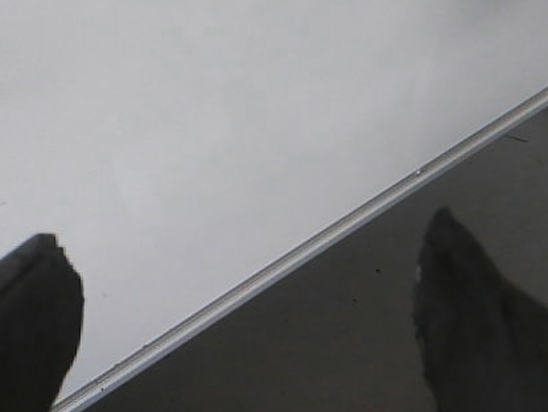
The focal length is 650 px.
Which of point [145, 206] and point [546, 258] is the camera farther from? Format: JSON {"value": "point [546, 258]"}
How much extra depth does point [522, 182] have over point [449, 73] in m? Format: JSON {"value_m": 0.774}
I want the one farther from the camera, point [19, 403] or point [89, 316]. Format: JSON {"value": "point [89, 316]"}
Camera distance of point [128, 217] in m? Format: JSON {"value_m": 0.408}
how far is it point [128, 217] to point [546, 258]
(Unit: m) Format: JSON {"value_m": 0.977}
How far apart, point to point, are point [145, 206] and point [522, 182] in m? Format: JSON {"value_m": 1.003}
